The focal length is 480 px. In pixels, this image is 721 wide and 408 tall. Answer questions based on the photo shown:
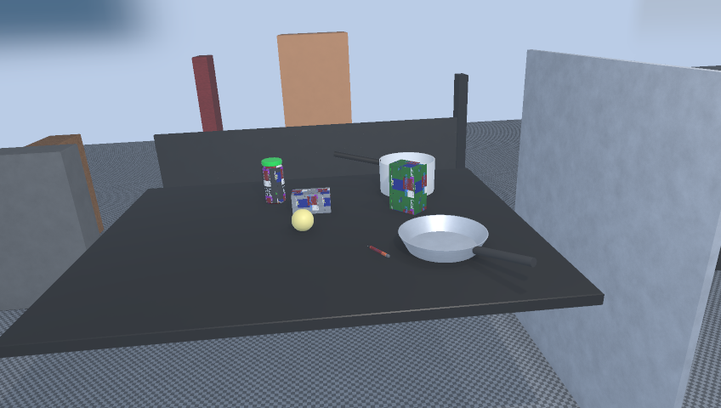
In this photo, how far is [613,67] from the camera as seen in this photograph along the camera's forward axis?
1338 millimetres

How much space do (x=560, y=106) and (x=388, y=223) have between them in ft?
2.383

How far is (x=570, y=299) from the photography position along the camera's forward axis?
41.89 inches

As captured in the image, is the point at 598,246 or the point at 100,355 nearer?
the point at 598,246

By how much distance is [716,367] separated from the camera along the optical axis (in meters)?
1.813

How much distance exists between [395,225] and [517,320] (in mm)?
1001

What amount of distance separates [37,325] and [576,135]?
155.6cm

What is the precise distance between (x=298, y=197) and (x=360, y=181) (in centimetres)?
39.0

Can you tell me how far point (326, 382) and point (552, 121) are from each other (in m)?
1.264

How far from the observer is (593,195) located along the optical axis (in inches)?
58.44

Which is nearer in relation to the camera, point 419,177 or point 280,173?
point 419,177

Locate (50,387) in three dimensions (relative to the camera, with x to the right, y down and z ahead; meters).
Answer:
(-1.190, 0.704, 1.858)

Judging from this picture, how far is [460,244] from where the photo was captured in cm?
131.9

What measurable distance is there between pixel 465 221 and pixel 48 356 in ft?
6.037

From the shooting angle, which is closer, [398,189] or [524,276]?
[524,276]

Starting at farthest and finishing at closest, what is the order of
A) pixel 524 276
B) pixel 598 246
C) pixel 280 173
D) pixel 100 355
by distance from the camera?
1. pixel 100 355
2. pixel 280 173
3. pixel 598 246
4. pixel 524 276

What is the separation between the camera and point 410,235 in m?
1.367

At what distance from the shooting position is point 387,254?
49.95 inches

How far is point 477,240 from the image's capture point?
132.1 centimetres

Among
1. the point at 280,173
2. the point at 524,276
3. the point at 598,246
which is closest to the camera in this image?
the point at 524,276

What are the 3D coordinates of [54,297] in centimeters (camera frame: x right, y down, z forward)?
(-72.3, 22.2, 114.4)

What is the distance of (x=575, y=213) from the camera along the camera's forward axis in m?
1.598

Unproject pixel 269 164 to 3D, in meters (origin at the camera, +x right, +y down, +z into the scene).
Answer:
(-0.309, -0.134, 1.634)
